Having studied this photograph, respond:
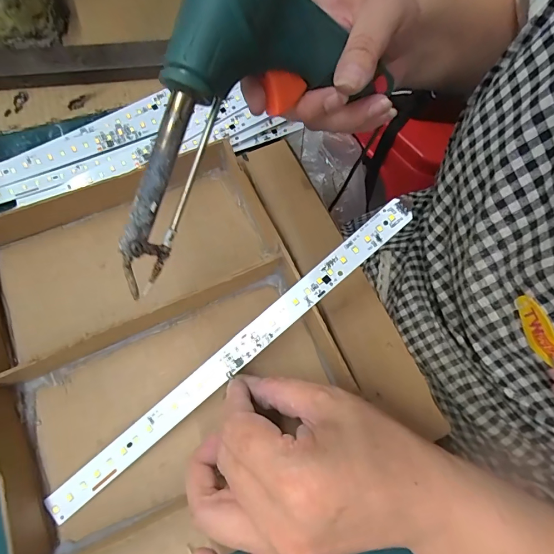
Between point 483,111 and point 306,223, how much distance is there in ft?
0.443

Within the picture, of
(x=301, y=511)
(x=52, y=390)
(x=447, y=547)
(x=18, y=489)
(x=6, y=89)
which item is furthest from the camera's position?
(x=6, y=89)

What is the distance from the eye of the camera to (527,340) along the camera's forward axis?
0.684ft

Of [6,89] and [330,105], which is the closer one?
[330,105]

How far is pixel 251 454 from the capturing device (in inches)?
6.61

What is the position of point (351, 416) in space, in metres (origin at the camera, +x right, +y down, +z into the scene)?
(0.036, 0.069, 0.187)

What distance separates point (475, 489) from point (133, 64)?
0.383 meters

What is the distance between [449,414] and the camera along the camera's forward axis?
0.998 feet

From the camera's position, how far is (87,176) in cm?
29.4

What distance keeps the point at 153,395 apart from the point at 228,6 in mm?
222

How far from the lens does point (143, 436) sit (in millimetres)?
228

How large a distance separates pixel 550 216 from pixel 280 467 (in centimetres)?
17.8

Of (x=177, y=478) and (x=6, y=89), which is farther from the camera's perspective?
(x=6, y=89)

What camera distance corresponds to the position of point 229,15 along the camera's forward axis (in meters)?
0.164

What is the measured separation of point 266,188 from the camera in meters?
0.306

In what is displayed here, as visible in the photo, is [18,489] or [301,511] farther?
[18,489]

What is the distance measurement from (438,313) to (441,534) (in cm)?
18.1

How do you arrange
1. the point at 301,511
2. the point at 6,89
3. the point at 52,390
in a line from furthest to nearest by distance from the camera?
the point at 6,89, the point at 52,390, the point at 301,511

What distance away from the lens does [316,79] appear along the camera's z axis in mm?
213

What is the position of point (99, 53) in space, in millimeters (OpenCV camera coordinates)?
(-156, -196, 318)

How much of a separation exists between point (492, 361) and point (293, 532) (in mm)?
167

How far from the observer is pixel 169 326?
0.856ft

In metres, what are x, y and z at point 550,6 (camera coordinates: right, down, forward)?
(0.142, -0.141, 0.200)
